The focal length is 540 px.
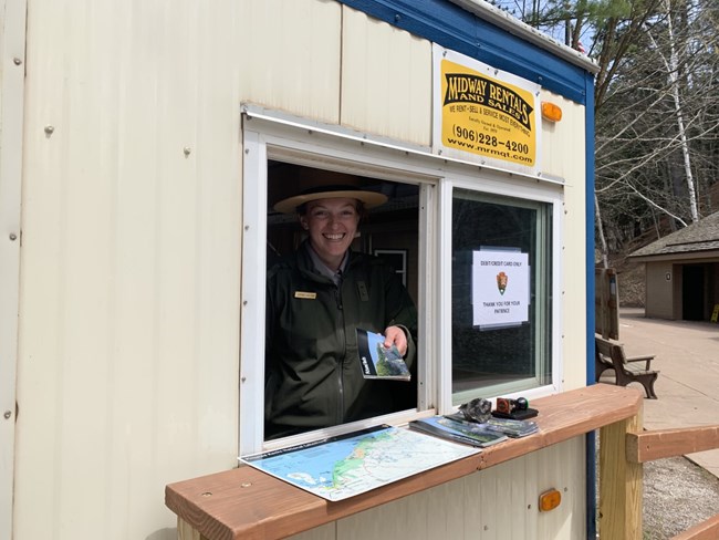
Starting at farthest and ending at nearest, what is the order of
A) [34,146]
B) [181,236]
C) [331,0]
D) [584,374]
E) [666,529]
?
[666,529] → [584,374] → [331,0] → [181,236] → [34,146]

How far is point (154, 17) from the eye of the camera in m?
1.48

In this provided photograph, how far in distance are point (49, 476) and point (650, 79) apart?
36.3 feet

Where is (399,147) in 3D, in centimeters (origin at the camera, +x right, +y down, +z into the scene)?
(15, -46, 204)

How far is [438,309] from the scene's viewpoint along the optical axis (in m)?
2.23

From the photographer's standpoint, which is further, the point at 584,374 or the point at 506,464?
the point at 584,374

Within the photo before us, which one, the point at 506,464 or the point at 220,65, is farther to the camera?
the point at 506,464

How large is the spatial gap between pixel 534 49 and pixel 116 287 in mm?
2285

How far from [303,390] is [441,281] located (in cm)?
71

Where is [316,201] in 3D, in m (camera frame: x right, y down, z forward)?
(-0.21, -0.33, 2.63)

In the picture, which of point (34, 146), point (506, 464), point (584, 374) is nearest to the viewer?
point (34, 146)

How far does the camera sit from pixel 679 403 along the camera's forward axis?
7340mm

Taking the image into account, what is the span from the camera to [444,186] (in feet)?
7.36

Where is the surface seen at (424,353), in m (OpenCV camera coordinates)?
(0.27, 0.35, 2.27)

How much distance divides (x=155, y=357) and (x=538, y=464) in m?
1.94

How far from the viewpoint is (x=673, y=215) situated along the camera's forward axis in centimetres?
2794

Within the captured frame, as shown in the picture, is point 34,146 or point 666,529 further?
point 666,529

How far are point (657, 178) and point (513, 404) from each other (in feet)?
114

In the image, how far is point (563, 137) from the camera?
113 inches

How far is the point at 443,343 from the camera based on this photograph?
7.34 feet

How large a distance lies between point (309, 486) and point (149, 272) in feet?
2.33

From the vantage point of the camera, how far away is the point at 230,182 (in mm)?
1625

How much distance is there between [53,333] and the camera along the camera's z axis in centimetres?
130
